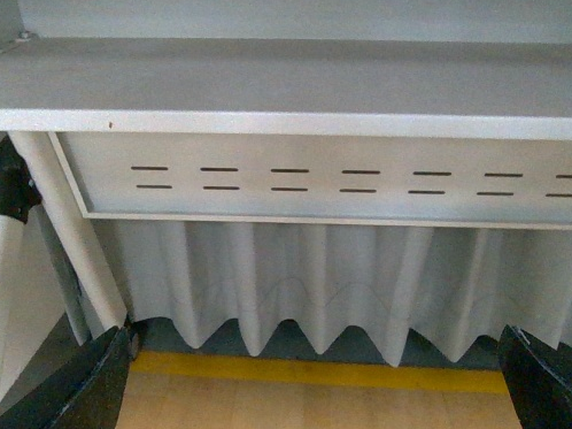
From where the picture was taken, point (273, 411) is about 0.724 m away.
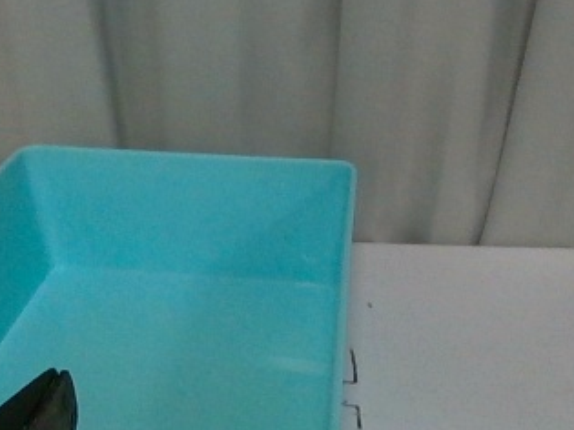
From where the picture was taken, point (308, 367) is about 0.472 m away.
